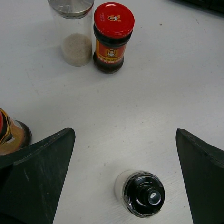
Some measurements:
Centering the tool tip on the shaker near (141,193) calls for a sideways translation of 0.7 in right.
